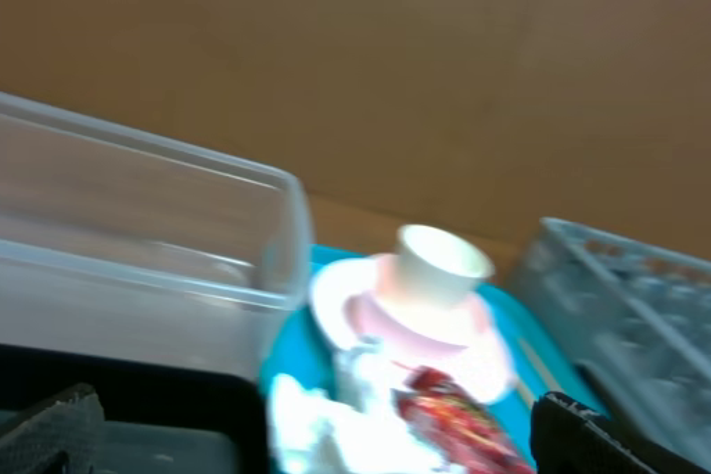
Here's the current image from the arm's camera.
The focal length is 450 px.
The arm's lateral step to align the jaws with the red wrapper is 8.8 centimetres to the right.
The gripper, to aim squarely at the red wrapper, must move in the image down.
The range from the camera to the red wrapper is 30.4 centimetres.
